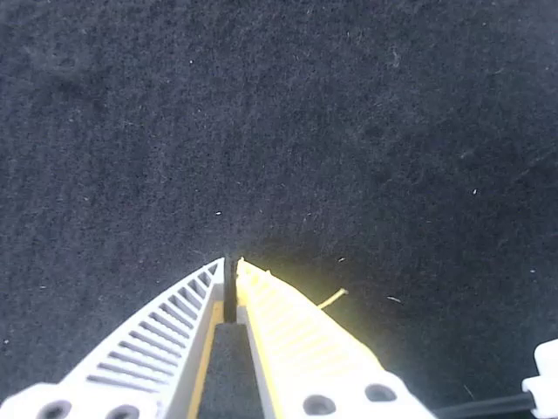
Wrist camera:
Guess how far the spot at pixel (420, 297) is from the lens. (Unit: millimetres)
133 mm
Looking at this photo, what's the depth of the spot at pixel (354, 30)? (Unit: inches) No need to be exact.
6 in
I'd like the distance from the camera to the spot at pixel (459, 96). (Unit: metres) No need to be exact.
0.14 m
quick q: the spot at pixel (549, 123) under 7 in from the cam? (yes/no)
Yes
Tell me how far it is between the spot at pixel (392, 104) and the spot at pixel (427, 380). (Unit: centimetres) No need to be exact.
9 cm
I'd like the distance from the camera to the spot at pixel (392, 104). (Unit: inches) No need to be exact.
6 in
